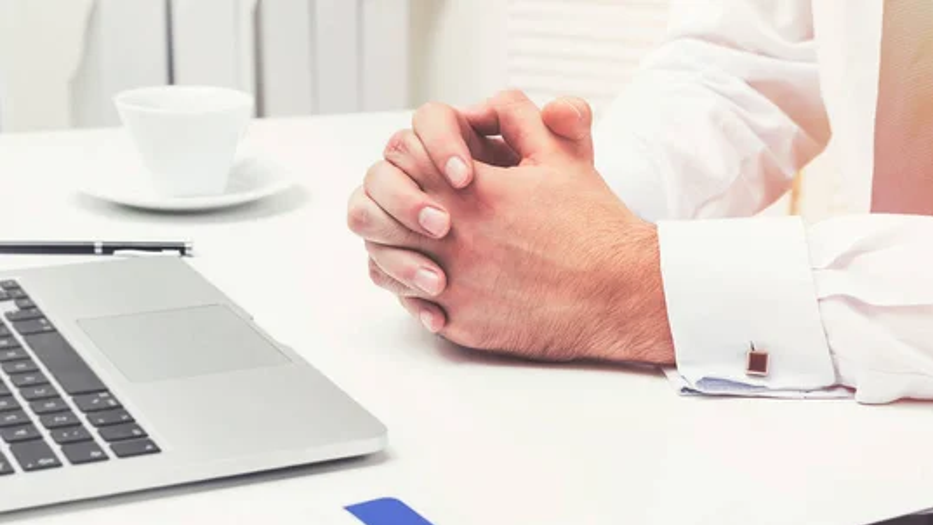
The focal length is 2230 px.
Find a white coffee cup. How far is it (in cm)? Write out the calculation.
Pixel: (186, 134)
Opposite edges: (117, 108), (235, 152)
Size in the image = √((235 − 117)² + (152 − 108)²) = 126 px
Real size ≈ 8.8 cm
Depth = focal length × real size ÷ size in the image = 2230 × 8.8 ÷ 126 = 155.7 cm
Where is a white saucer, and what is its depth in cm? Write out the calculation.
Pixel: (141, 193)
Opposite edges: (84, 178), (292, 185)
Size in the image = √((292 − 84)² + (185 − 178)²) = 208 px
Real size ≈ 15.2 cm
Depth = focal length × real size ÷ size in the image = 2230 × 15.2 ÷ 208 = 163.0 cm
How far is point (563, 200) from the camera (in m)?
1.31
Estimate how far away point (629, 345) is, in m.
1.27
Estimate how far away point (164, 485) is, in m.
1.09
